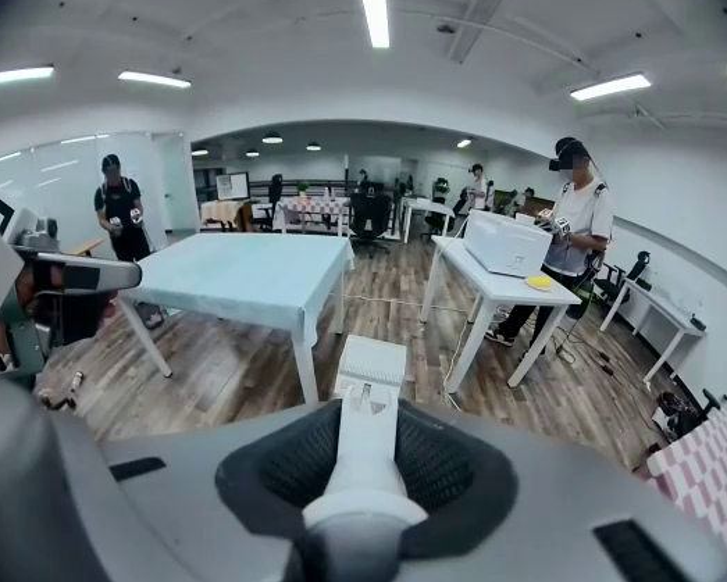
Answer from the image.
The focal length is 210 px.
**Question:** Can you tell how far the spot at <421, 239> is from the camera in metres? Answer in a sentence.
**Answer:** The camera is 4.11 metres from the spot at <421, 239>.

**Question:** how far away is the spot at <385, 222> from the spot at <538, 428>
I need it in metres. Tell me briefly.
**Answer:** About 2.65 metres, straight-line.

**Question:** how far past the spot at <476, 322> is the spot at <445, 209>, depth-wise
I need it in metres. Answer in a sentence.
**Answer:** It's 2.47 metres farther away.

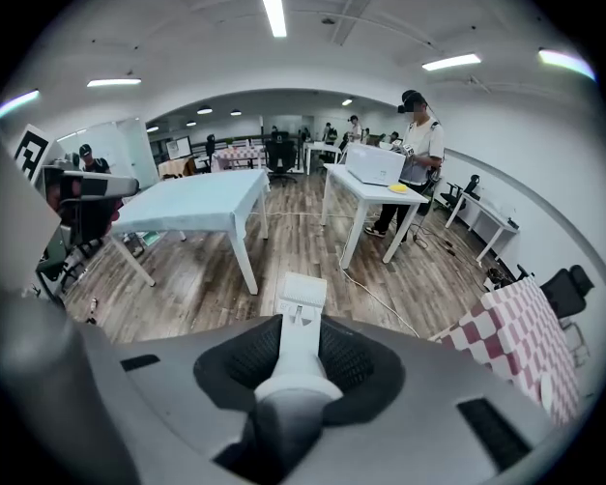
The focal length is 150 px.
**Question:** Can you tell how far the spot at <229, 287> is from the camera in metres? Answer in a sentence.
**Answer:** The camera is 1.12 metres from the spot at <229, 287>.

**Question:** how far away is the spot at <215, 123> from the spot at <176, 258>
I need it in metres. Tell me briefly.
**Answer:** About 5.06 metres, straight-line.

**Question:** how far past the spot at <170, 211> is the spot at <215, 123>, depth-wise
I need it in metres. Answer in a sentence.
**Answer:** It's 3.06 metres farther away.

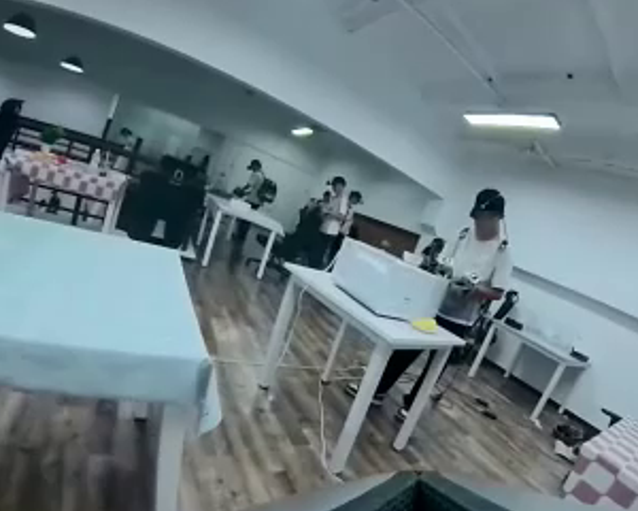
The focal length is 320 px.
**Question:** Can you tell how far the spot at <356, 101> is from the camera in metres? Answer in a sentence.
**Answer:** The camera is 4.14 metres from the spot at <356, 101>.

**Question:** how far away is the spot at <592, 75> from the spot at <322, 26>
I need it in metres. Tell me briefly.
**Answer:** About 3.02 metres, straight-line.

